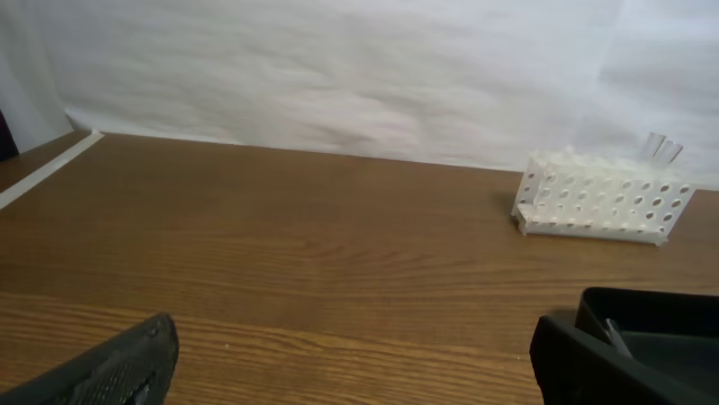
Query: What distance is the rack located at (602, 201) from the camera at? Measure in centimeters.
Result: Approx. 43.7 centimeters
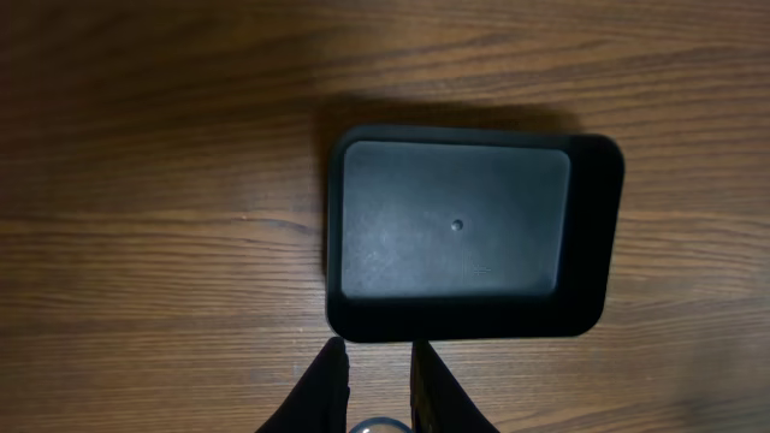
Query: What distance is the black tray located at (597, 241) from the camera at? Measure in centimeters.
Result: Approx. 25.9 centimeters
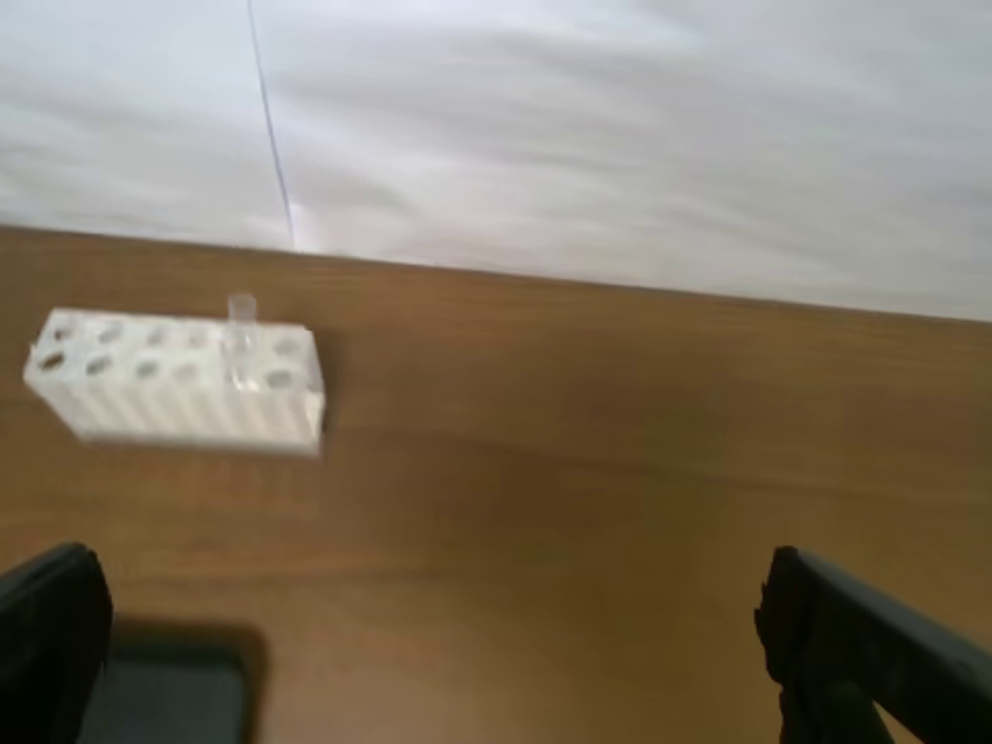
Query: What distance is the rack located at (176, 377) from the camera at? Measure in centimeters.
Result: Approx. 43.4 centimeters
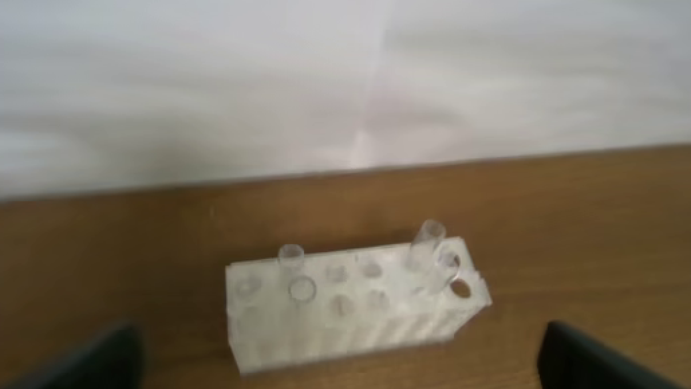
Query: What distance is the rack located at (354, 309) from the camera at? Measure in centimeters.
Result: Approx. 29.8 centimeters
